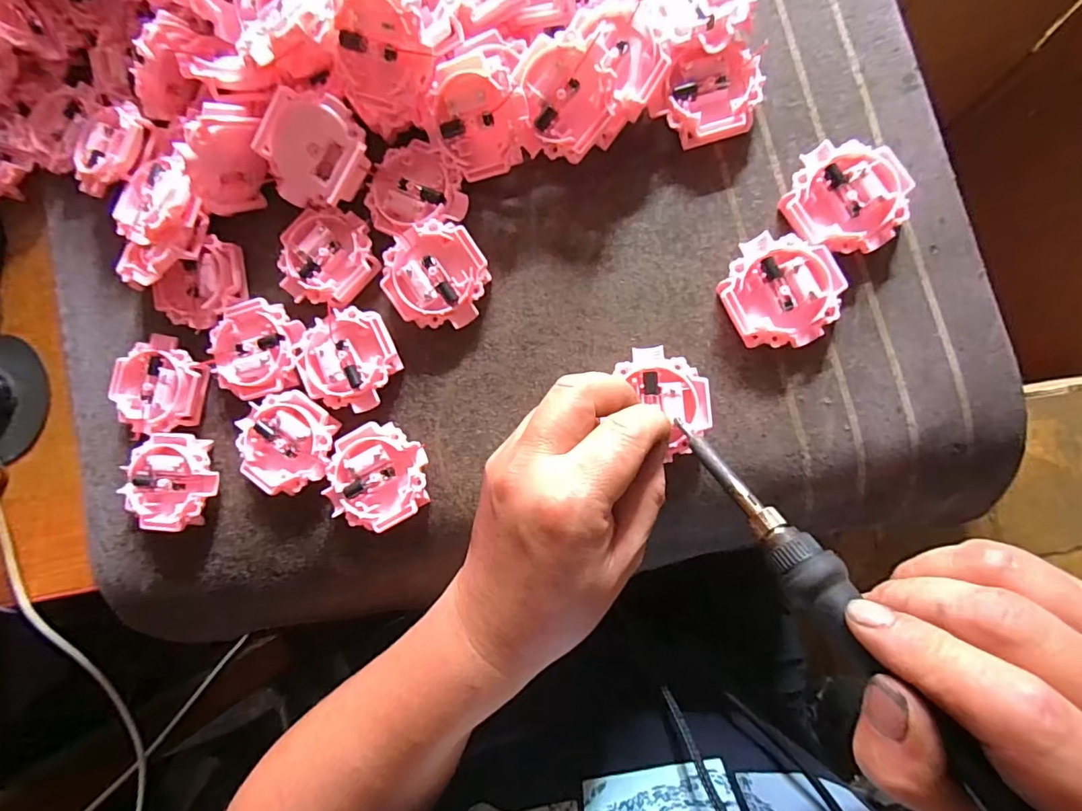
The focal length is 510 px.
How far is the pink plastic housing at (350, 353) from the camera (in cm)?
27.3
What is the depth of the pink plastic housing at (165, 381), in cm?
29.0
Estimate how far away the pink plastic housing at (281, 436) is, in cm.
27.4
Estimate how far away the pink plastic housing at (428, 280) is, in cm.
26.7
